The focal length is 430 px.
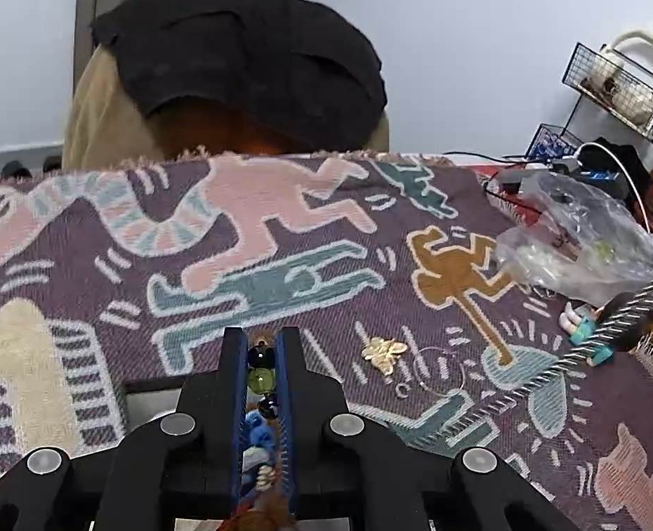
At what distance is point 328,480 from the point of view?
72mm

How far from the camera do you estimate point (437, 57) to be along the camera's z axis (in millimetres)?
1134

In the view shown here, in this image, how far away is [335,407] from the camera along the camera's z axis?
9.1 cm

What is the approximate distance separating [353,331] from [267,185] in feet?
0.626

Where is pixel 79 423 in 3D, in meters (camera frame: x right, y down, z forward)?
(-0.152, 0.105, 0.230)

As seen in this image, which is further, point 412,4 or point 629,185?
point 412,4

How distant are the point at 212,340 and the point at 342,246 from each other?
7.09 inches

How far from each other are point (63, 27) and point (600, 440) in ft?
5.692

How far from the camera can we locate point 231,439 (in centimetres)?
7.8

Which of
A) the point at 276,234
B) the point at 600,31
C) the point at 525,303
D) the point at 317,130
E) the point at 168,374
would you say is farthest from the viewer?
the point at 600,31

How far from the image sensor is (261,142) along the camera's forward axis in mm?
691

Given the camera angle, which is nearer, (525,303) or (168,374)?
(168,374)

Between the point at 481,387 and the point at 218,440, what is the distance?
1.104 ft

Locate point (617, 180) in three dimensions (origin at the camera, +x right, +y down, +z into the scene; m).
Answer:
(0.434, -0.109, 0.523)

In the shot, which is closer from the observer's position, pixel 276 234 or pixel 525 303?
pixel 276 234

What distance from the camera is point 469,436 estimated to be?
0.320m

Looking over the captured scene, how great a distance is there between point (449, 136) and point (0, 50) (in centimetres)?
152.2

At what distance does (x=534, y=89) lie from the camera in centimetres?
92.0

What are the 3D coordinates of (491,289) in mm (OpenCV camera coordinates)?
(189, 29, 469)

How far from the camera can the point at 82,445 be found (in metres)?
0.221

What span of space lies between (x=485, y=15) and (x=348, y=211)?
86.5 cm

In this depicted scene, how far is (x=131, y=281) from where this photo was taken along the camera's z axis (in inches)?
12.85

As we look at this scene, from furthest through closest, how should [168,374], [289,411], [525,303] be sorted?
[525,303] → [168,374] → [289,411]
